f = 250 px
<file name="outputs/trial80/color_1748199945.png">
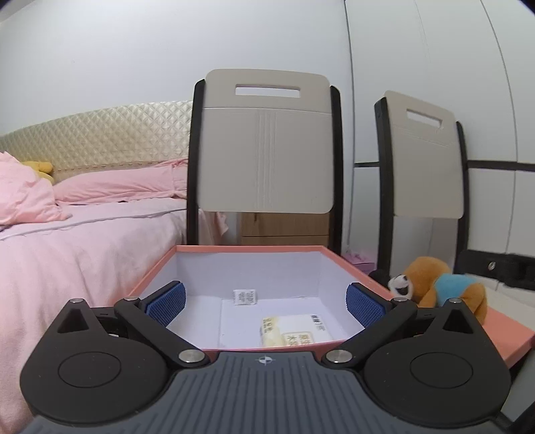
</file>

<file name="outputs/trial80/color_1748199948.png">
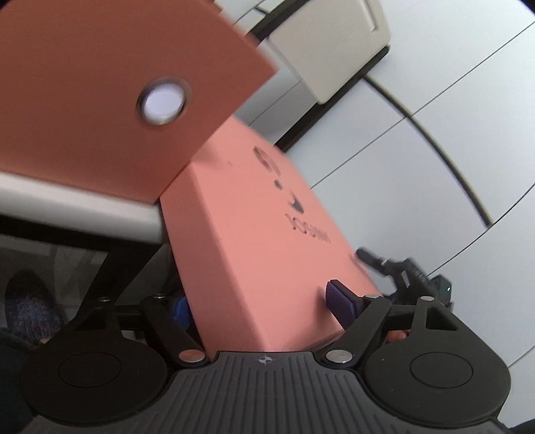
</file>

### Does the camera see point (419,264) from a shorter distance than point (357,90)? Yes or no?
Yes.

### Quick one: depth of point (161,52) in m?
0.074 m.

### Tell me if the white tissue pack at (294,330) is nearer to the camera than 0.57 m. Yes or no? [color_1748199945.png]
Yes.

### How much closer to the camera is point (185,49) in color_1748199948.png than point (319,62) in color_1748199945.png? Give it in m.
1.198 m.

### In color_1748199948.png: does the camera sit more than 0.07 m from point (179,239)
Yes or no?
Yes.

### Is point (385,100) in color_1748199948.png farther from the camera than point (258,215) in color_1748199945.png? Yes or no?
No.

